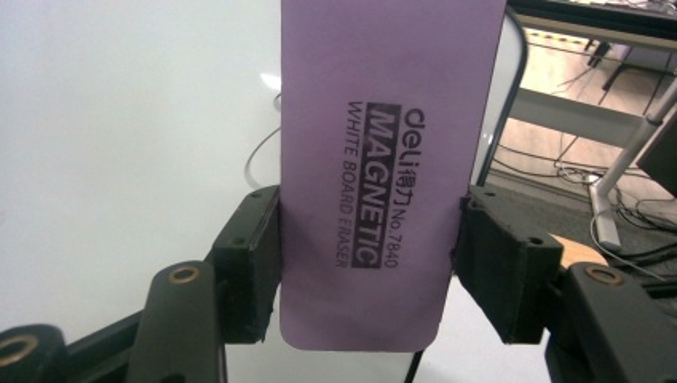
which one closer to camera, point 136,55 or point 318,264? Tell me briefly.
Point 318,264 is closest.
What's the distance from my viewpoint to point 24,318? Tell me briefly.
Point 24,318 sits about 22 cm away.
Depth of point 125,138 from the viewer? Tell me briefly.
It's 21 cm away.
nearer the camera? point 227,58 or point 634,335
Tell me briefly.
Closer: point 634,335
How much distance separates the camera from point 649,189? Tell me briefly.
That's 172 cm.
